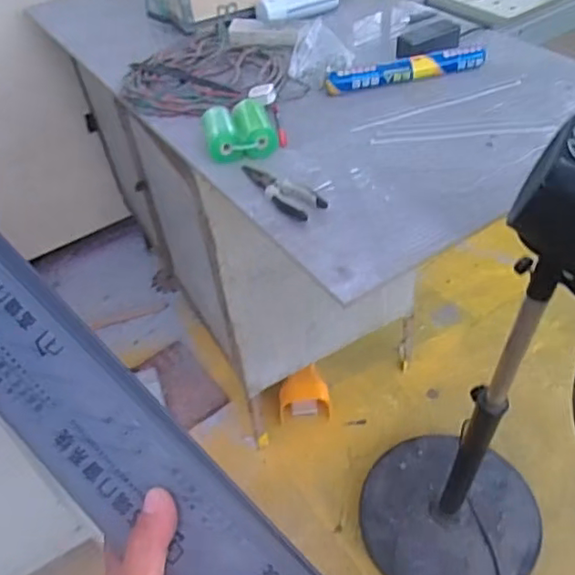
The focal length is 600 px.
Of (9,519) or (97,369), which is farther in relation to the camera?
(9,519)

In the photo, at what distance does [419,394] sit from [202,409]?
0.666 metres

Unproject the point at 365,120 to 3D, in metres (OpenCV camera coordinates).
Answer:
(0.141, -0.300, 1.082)

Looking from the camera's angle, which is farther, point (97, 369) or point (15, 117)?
point (15, 117)

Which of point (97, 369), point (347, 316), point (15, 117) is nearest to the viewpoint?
point (97, 369)

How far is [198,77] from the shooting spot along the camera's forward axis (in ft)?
3.982

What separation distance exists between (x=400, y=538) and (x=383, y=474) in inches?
6.40

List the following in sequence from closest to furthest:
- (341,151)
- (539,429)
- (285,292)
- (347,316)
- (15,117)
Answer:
(341,151) < (285,292) < (347,316) < (539,429) < (15,117)

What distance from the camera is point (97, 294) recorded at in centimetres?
218.0

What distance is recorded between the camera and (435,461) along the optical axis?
5.070ft

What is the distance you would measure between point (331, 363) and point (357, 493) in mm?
386

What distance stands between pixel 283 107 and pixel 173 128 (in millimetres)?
213

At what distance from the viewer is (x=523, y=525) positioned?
1.419m

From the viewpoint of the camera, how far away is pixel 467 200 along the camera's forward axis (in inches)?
34.05

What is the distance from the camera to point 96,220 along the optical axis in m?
2.252

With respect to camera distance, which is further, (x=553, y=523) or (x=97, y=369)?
(x=553, y=523)

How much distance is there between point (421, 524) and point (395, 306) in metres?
0.521

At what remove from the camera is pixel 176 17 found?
137.1 centimetres

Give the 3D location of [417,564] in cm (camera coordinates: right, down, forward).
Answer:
(29.9, 63.5, 139.5)

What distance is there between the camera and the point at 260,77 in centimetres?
119.2

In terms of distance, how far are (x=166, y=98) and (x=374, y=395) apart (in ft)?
3.440

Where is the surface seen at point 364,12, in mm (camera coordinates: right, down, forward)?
(193, -686, 1496)

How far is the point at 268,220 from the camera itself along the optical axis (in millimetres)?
895
